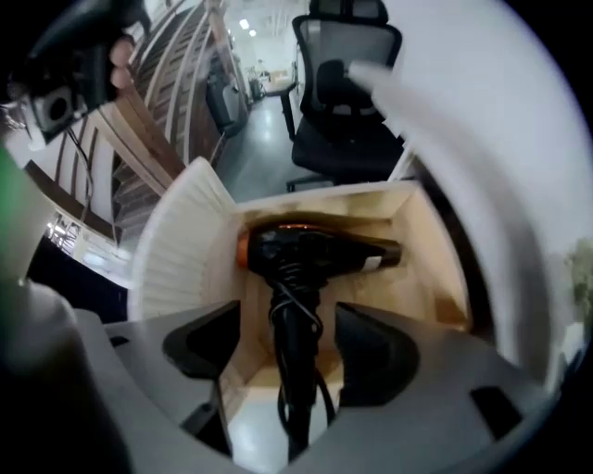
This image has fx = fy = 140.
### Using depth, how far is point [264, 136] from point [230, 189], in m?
0.79

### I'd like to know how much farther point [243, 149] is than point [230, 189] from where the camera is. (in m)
0.18

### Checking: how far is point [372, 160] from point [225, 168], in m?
1.38

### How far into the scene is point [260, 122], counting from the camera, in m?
1.55

